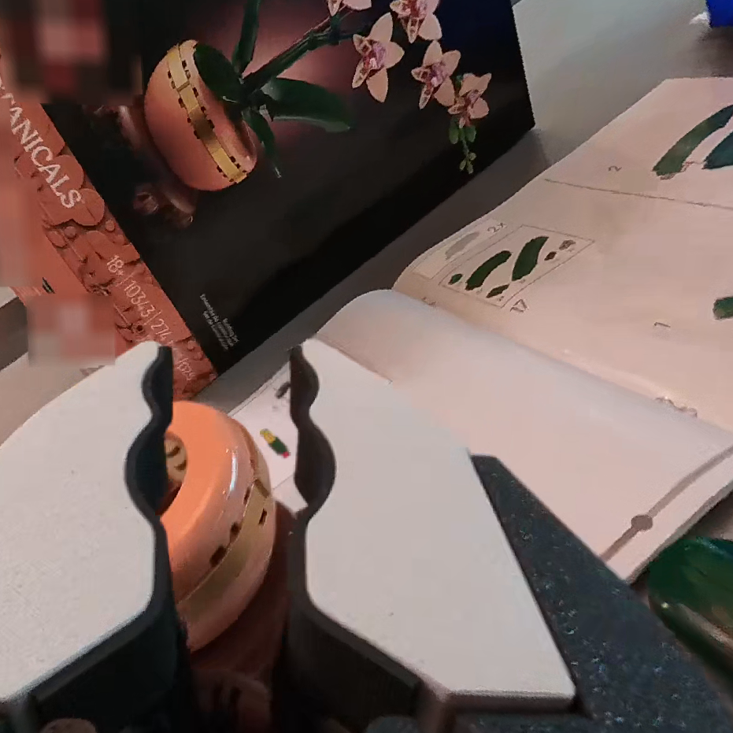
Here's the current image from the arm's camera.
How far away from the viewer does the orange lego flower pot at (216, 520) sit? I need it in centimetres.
15.4 centimetres
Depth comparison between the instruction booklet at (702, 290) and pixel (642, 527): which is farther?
the instruction booklet at (702, 290)
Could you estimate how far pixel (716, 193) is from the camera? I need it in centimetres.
30.2 centimetres
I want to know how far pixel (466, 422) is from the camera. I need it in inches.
9.6 inches
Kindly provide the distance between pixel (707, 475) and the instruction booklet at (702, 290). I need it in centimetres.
8.8 centimetres
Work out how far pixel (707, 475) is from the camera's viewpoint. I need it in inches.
7.9 inches
